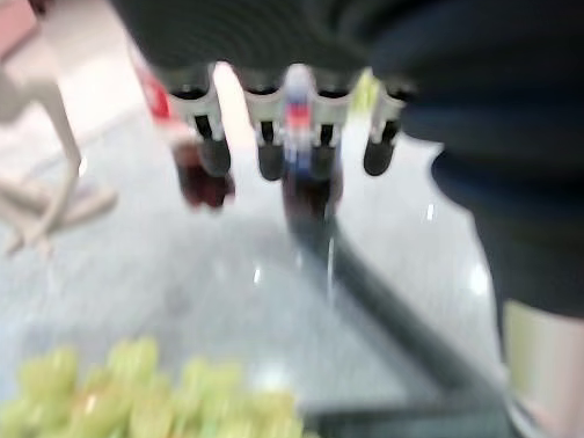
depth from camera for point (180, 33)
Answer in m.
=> 0.075 metres
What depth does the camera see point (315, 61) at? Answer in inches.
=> 3.2 inches
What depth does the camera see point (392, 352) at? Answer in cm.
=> 28.1 centimetres
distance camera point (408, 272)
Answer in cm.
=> 34.3 centimetres
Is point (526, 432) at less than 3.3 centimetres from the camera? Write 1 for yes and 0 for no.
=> 0
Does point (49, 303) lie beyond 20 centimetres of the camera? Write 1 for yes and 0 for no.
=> 1
